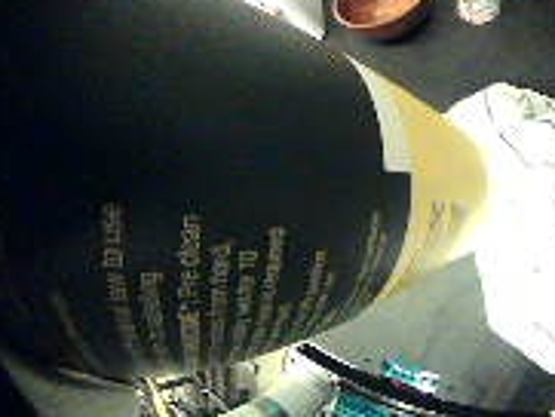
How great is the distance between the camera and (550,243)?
5.57 inches

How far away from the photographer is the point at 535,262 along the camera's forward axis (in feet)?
0.53

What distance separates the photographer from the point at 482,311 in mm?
223

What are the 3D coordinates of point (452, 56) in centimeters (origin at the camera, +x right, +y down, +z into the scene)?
(27.2, -24.0, 23.8)

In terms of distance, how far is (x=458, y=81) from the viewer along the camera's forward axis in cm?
23.5

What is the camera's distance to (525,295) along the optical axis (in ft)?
0.56

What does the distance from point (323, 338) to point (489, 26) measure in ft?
2.10

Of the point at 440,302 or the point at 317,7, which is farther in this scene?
the point at 317,7

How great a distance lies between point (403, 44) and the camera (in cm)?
30.1

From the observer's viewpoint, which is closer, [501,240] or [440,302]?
[501,240]

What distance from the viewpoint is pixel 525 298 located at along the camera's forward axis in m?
0.17

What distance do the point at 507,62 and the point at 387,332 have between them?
470 millimetres

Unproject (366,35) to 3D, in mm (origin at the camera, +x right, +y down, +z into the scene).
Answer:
(130, -283, 285)

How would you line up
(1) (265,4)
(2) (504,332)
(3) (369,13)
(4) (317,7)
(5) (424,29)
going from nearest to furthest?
1. (2) (504,332)
2. (5) (424,29)
3. (3) (369,13)
4. (1) (265,4)
5. (4) (317,7)

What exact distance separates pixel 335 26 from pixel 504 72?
15.66 inches

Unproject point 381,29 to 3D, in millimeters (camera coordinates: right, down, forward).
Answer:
(141, -268, 248)

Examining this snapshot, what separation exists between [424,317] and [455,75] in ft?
1.26

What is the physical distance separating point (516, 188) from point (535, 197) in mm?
26

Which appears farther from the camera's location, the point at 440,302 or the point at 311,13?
the point at 311,13

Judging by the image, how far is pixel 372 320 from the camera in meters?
0.34

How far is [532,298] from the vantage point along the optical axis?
0.16 meters

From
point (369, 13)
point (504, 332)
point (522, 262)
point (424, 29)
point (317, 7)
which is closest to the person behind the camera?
point (522, 262)

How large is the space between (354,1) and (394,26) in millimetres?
153
